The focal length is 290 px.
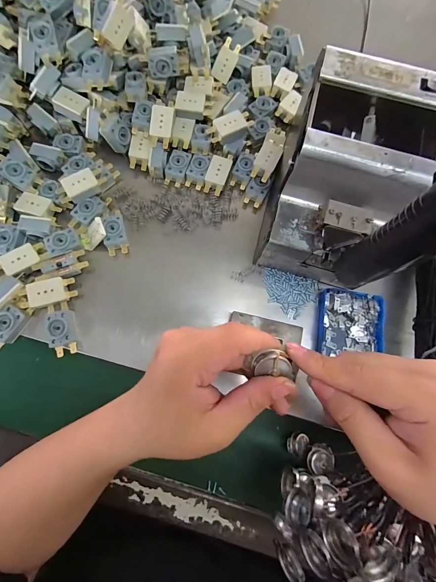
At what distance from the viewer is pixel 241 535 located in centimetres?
31.9

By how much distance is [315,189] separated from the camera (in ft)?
0.964

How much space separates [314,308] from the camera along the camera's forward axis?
353 mm

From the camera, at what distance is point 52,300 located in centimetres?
32.2

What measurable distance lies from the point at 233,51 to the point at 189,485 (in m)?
0.547

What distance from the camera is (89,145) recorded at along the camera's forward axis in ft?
1.267

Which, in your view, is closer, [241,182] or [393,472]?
[393,472]

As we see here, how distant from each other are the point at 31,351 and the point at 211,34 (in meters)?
0.488

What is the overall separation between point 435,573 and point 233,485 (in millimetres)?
196

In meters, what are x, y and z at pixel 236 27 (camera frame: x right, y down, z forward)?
(0.027, -0.376, 0.402)

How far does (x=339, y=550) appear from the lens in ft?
0.702

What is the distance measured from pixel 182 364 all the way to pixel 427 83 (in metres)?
0.320

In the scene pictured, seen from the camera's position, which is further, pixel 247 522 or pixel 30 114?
pixel 30 114

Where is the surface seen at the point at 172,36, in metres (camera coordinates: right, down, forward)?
(-0.060, -0.331, 0.364)

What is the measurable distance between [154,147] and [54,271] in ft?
0.646

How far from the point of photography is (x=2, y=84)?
12.97 inches

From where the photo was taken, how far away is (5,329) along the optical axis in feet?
1.026

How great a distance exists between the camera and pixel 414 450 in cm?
16.2

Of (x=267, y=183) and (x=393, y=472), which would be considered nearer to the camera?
(x=393, y=472)

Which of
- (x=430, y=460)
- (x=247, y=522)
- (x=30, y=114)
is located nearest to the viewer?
(x=430, y=460)

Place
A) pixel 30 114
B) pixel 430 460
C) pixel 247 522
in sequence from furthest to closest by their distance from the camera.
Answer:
pixel 30 114
pixel 247 522
pixel 430 460

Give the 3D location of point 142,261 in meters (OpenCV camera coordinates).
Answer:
(-0.096, -0.038, 0.364)

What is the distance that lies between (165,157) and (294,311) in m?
0.255
